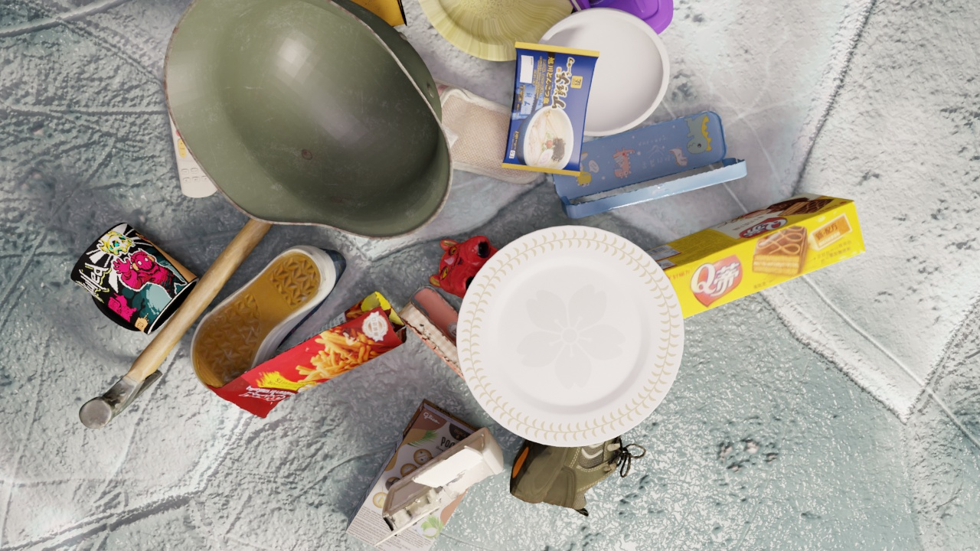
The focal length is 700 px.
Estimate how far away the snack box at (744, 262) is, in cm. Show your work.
Edges: (670, 282), (857, 214)
Actual size parallel to the image plane ~ 22.7 cm
Apparent size = sqrt((857 - 670)**2 + (282 - 214)**2) = 199 px
Depth = focal length * actual size / apparent size = 700 * 22.7 / 199 = 79.8 cm
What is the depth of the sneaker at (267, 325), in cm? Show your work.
Edges: (195, 374), (340, 254)
Actual size parallel to the image plane ~ 21.4 cm
Apparent size = sqrt((340 - 195)**2 + (374 - 254)**2) = 188 px
Depth = focal length * actual size / apparent size = 700 * 21.4 / 188 = 79.7 cm
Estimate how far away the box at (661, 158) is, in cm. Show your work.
Edges: (554, 187), (726, 144)
Actual size parallel to the image plane ~ 20.0 cm
Apparent size = sqrt((726 - 554)**2 + (187 - 144)**2) = 177 px
Depth = focal length * actual size / apparent size = 700 * 20.0 / 177 = 79.1 cm
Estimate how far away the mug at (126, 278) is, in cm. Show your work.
Edges: (88, 247), (173, 312)
Actual size parallel to the image plane ~ 12.0 cm
Apparent size = sqrt((173 - 88)**2 + (312 - 247)**2) = 107 px
Depth = focal length * actual size / apparent size = 700 * 12.0 / 107 = 78.5 cm
